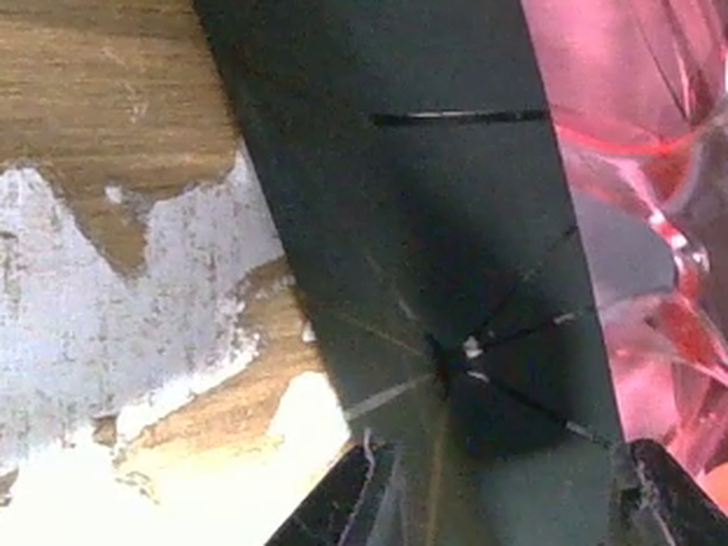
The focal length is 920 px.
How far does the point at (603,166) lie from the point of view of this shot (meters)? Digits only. 0.104
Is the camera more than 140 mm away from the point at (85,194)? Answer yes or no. No.
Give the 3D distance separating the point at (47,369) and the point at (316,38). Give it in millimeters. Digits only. 46
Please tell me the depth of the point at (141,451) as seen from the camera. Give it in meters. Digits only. 0.111
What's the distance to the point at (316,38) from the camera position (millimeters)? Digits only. 85
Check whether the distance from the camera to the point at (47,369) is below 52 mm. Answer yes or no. No.
